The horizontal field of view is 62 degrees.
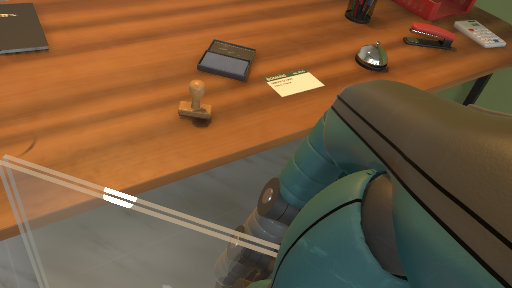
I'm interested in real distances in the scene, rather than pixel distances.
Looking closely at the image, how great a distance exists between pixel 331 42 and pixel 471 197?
1.152 m

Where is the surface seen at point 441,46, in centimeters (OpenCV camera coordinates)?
(54.7, -28.7, 125.4)

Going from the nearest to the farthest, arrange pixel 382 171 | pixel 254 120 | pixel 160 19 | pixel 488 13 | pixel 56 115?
pixel 382 171 → pixel 56 115 → pixel 254 120 → pixel 160 19 → pixel 488 13

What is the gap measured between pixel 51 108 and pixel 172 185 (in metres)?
0.935

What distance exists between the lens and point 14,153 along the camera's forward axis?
67.8 centimetres

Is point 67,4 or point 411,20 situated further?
point 411,20

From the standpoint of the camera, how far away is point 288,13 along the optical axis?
4.148ft

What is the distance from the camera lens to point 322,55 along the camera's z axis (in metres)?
1.102

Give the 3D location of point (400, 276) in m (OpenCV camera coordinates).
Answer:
(0.031, 0.029, 0.092)

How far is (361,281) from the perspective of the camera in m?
0.089

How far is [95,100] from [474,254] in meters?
0.828

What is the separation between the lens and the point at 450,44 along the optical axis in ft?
4.118

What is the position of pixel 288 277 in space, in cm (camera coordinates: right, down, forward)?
(0.8, 3.2, 10.2)

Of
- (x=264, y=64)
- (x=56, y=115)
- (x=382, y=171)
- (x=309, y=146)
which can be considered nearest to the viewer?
(x=382, y=171)

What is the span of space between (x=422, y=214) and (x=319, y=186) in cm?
7.7

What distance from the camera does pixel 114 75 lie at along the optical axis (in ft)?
2.893

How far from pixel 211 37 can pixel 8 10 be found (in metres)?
0.470

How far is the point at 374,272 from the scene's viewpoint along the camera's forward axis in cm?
8.7

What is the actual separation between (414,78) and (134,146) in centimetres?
73.5

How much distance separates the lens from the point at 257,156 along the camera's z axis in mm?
1890

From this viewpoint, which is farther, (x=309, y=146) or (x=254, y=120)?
(x=254, y=120)

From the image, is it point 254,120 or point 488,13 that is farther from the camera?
point 488,13

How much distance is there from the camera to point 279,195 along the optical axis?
15.2 centimetres
